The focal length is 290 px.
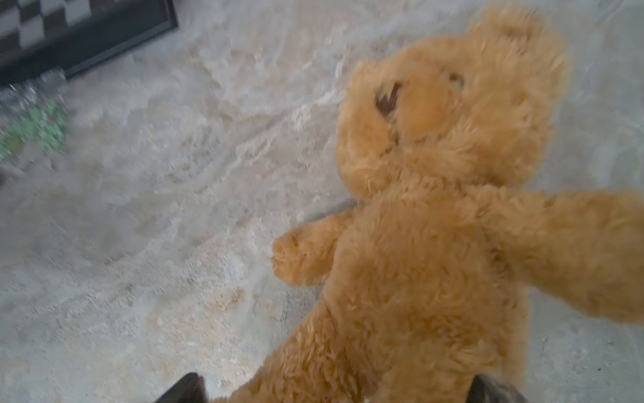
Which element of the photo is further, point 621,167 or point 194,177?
point 194,177

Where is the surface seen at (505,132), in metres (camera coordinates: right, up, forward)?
(0.092, 0.031, 0.143)

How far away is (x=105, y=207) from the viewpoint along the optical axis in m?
0.285

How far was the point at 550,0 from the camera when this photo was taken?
0.254m

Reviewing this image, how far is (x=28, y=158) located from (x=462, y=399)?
0.436m

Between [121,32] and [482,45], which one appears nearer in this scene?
[482,45]

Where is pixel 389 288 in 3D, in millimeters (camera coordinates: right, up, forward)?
(31, -38, 128)

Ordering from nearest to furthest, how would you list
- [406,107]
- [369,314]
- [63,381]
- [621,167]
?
[369,314], [406,107], [621,167], [63,381]

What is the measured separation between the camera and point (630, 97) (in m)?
0.217

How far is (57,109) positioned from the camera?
0.325m

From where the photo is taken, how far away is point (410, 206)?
14.0cm

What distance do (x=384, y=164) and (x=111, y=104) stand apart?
1.026 feet

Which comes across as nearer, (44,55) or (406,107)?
(406,107)

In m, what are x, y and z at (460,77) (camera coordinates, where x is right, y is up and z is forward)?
(0.072, 0.059, 0.152)

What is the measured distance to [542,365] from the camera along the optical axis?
178mm

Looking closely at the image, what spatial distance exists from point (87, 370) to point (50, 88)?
28.2 cm

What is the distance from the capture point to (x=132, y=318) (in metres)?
0.246

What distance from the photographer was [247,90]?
0.956ft

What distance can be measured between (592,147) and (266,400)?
0.897 feet

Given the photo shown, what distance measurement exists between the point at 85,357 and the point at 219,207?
166mm

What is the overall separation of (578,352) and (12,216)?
512 mm

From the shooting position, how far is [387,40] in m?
0.276

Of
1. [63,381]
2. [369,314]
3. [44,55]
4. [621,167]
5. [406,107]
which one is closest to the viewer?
[369,314]
